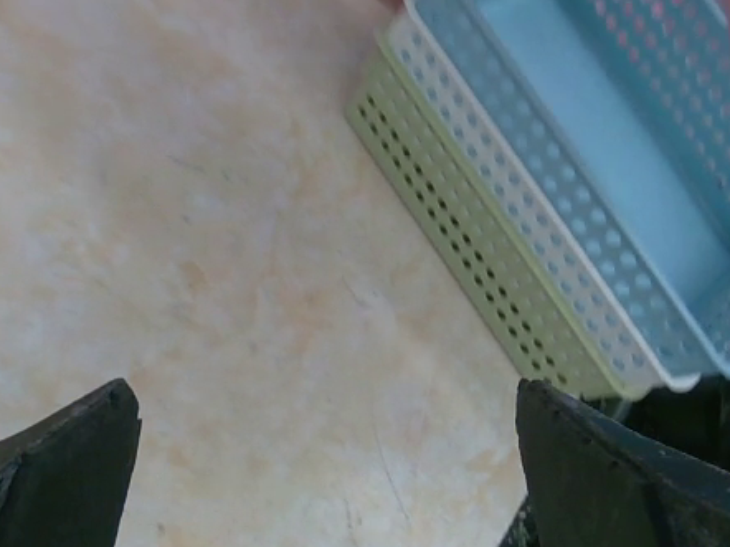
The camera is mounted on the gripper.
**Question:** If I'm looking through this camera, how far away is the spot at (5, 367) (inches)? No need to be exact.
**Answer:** 13 inches

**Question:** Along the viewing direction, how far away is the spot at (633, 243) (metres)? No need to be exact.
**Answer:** 0.36 metres

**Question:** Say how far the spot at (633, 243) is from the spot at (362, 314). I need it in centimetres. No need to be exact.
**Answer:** 18 centimetres

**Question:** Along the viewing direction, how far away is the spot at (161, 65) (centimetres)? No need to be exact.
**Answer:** 44 centimetres

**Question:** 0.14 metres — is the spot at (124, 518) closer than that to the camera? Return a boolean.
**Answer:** false

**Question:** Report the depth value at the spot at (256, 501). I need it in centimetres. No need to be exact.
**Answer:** 37 centimetres

